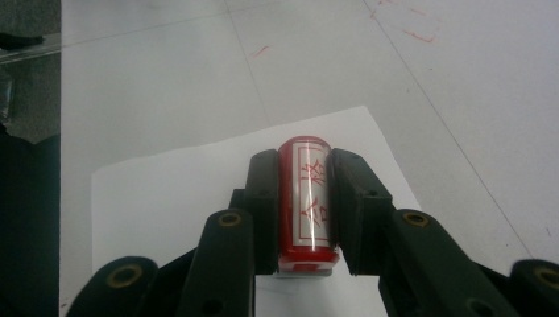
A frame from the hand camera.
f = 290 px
the red stamp at pixel x=307, y=198 compared to the spot at x=253, y=74, nearer: red stamp at pixel x=307, y=198
further back: the spot at x=427, y=64 or the spot at x=306, y=239: spot at x=427, y=64
the spot at x=437, y=111 depth from viewpoint (centimetres): 15.9
the spot at x=446, y=180/the spot at x=313, y=229 farther from lens: spot at x=446, y=180
the spot at x=182, y=94 observed depth (centimetres): 16.2
3D dist the red stamp at pixel x=307, y=198 to the spot at x=437, y=111 (centimetres): 12.2
